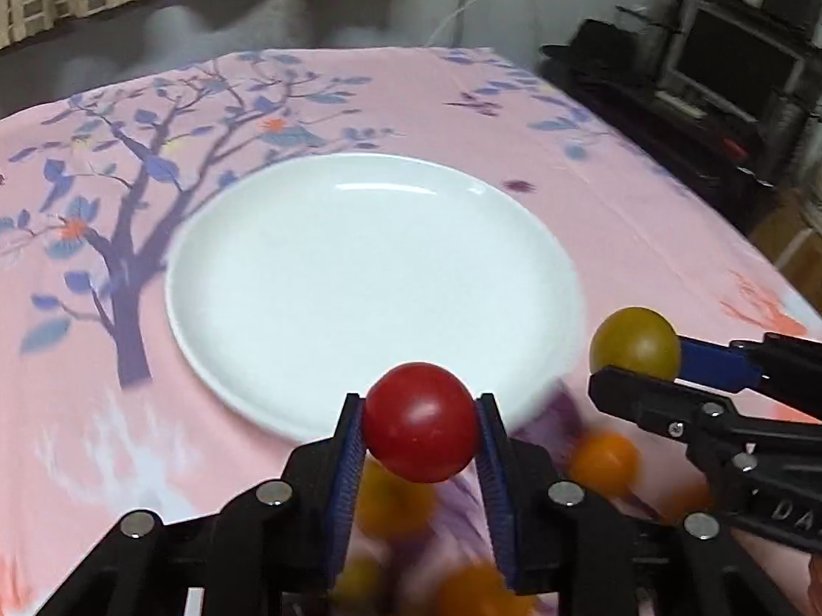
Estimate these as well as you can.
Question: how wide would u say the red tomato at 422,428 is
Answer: 3.3 cm

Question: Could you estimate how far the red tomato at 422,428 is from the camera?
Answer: 11.4 cm

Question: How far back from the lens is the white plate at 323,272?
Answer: 29.9 cm

